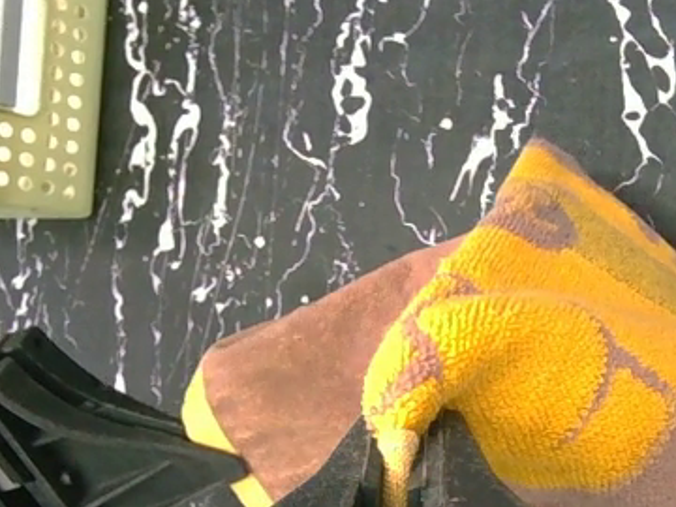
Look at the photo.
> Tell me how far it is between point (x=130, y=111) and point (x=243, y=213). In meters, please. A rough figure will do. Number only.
0.13
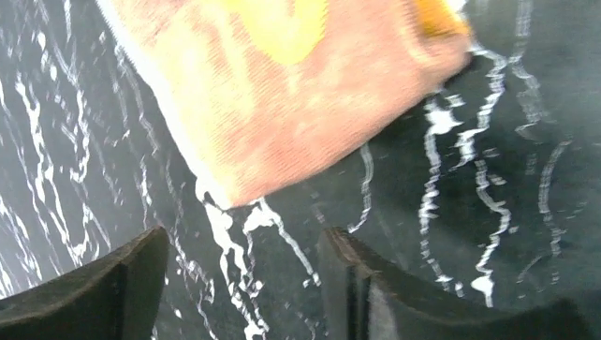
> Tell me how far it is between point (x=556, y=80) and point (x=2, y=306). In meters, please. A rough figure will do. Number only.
0.16
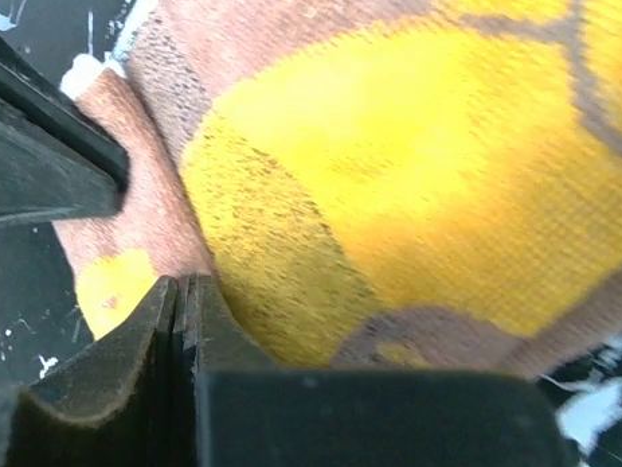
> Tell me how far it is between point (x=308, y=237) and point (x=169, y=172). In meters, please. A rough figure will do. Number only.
0.05
